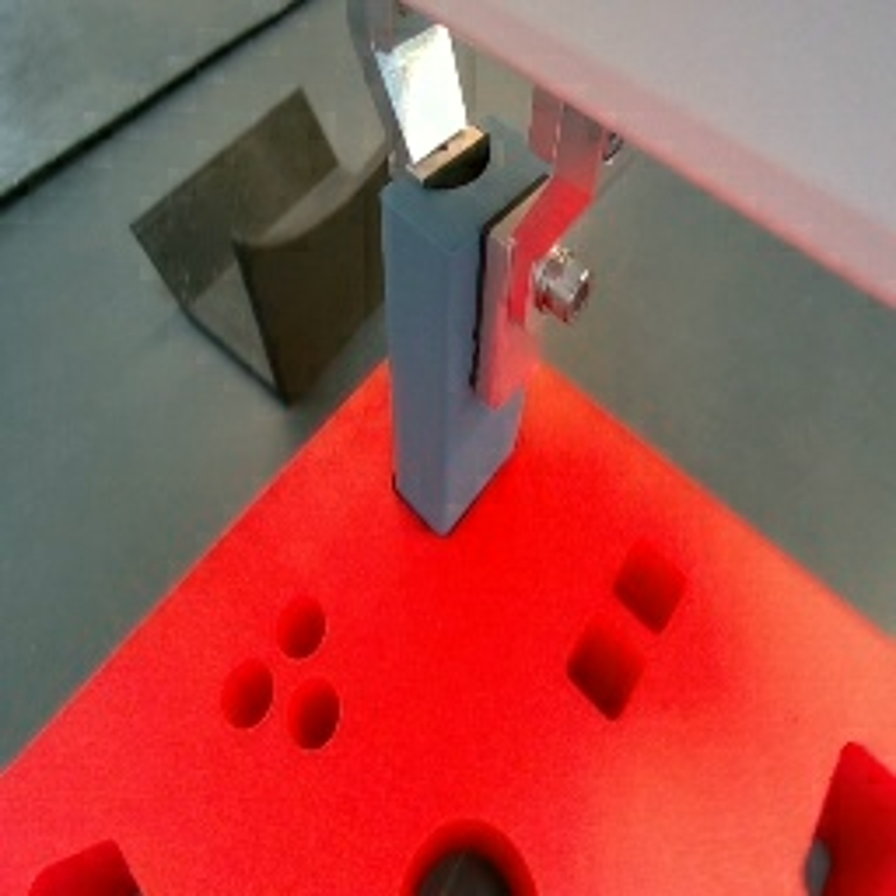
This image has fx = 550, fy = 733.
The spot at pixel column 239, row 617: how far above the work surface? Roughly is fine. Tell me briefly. It's 5 cm up.
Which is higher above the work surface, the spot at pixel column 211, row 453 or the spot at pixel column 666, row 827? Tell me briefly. The spot at pixel column 666, row 827 is higher.
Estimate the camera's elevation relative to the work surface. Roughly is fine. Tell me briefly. It's 21 cm up.
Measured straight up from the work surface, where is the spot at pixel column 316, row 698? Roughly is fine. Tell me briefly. Its height is 4 cm.
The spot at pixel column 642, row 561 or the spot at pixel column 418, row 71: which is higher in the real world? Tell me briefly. The spot at pixel column 418, row 71 is higher.
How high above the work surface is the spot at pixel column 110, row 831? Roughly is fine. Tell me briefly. Its height is 5 cm.
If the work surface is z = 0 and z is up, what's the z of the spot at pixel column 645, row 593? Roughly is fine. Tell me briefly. Its height is 4 cm.
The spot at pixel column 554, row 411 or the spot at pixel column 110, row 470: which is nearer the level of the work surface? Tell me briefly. The spot at pixel column 110, row 470 is lower.
